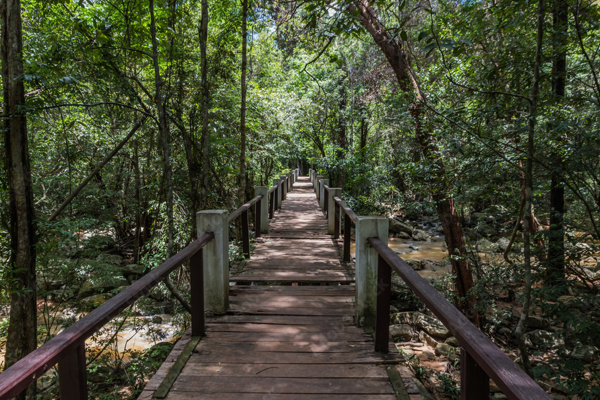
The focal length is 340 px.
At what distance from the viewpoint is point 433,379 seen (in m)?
5.51

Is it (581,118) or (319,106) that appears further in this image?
(319,106)

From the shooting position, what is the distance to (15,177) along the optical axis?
3.93 meters

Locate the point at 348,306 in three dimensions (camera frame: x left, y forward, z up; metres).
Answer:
(-0.59, 4.16, -1.29)

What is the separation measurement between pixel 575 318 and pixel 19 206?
649 centimetres

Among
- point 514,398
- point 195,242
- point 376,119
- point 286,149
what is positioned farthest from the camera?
point 286,149

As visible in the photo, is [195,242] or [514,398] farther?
[195,242]

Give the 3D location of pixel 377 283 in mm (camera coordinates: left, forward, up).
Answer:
(-697, 3087, -753)

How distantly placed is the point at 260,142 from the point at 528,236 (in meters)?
9.67

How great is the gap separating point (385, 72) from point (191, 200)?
7.00 metres

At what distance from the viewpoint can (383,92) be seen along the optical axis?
1122cm

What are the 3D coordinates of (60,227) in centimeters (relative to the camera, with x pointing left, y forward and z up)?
(339, 481, -40)

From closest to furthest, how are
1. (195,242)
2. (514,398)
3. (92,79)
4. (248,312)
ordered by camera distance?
(514,398)
(195,242)
(248,312)
(92,79)

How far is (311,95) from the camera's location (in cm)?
1845

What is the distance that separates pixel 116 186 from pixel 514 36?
976cm

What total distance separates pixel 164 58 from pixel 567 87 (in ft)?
24.2

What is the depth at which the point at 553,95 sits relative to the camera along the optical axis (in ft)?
13.7

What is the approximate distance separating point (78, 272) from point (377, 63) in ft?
36.0

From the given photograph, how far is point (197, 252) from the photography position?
3165mm

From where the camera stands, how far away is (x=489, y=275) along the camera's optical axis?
6.34 metres

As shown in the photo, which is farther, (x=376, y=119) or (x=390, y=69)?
(x=376, y=119)

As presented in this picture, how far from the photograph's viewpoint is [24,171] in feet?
13.1

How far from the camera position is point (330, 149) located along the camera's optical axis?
1681cm
